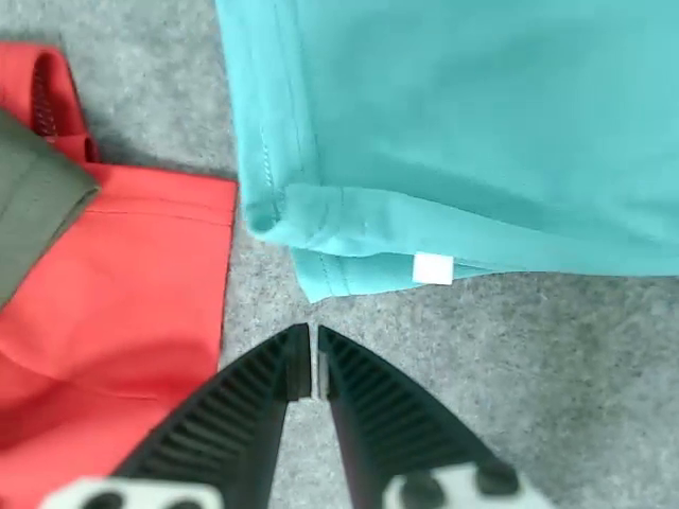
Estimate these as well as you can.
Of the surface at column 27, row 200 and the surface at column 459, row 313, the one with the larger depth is the surface at column 459, row 313.
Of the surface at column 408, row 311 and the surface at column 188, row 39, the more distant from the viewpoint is the surface at column 408, row 311.
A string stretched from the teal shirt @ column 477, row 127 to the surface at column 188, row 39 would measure eleven centimetres.
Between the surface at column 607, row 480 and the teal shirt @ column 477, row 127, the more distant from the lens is the surface at column 607, row 480.
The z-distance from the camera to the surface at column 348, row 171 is eighteen centimetres.
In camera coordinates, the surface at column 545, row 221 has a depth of nineteen centimetres.
